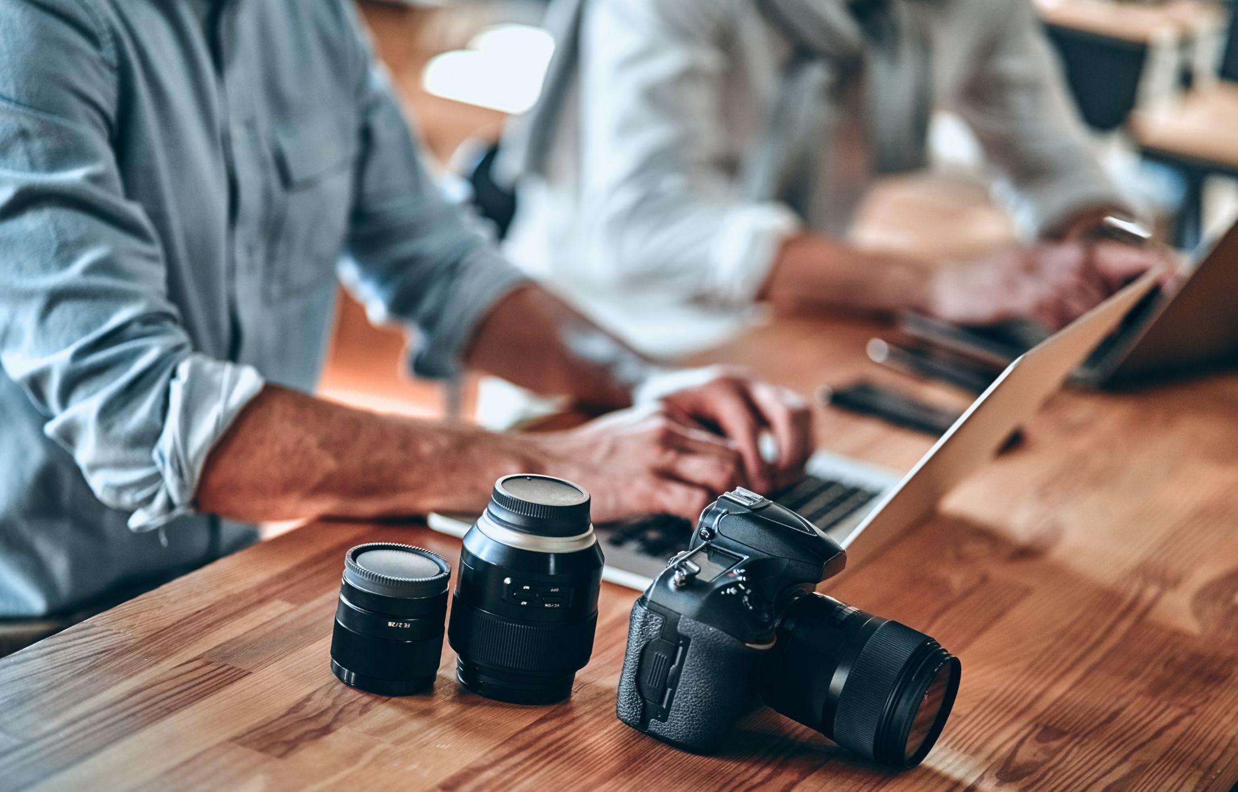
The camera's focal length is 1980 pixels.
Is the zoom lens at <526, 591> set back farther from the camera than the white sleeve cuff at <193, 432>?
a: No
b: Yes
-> a
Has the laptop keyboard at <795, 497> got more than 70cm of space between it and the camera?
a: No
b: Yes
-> b
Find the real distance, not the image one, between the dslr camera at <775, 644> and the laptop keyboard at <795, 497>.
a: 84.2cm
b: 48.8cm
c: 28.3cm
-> c
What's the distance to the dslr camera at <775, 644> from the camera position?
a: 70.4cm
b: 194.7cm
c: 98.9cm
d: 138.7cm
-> c
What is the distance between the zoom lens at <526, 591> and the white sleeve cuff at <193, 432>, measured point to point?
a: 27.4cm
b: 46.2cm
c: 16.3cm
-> a
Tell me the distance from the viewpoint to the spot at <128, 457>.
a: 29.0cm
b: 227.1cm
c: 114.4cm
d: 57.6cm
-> c
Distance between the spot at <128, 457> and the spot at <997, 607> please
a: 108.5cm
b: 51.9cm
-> b
